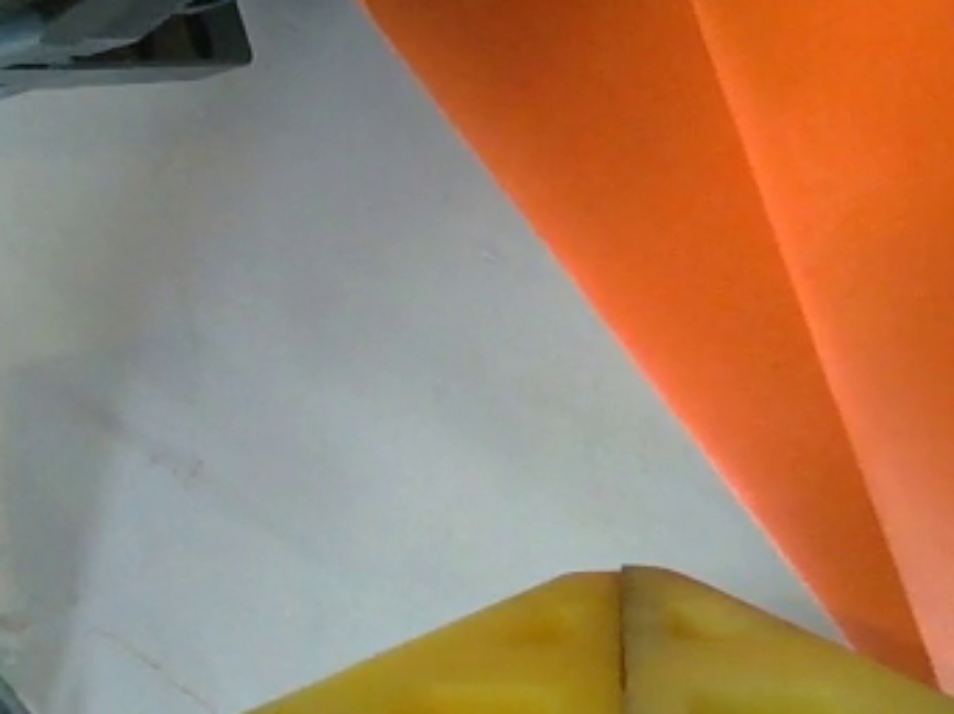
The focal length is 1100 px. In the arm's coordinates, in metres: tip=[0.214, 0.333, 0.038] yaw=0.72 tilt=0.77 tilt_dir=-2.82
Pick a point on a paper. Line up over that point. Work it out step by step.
Paper: pixel (838, 129)
Where the gripper would land: (788, 529)
Offset right in the picture ≈ 0.006 m
Offset up in the picture ≈ 0.042 m
Picture right, in the arm's axes = (cos(yaw), sin(yaw)) = (cos(0.72), sin(0.72)) = (0.752, 0.659)
Picture up, in the arm's axes = (-sin(yaw), cos(yaw)) = (-0.659, 0.752)
Move = offset right · picture right + offset up · picture up = 0.006 · (0.752, 0.659) + 0.042 · (-0.659, 0.752) = (-0.023, 0.036) m
Goal = tip + move = (0.214, 0.333) + (-0.023, 0.036) = (0.191, 0.369) m
Distance to move = √((-0.023)² + 0.036²) = 0.043 m
Lined up before the move (within 0.02 m)? 0.043 ≥ 0.02, so no
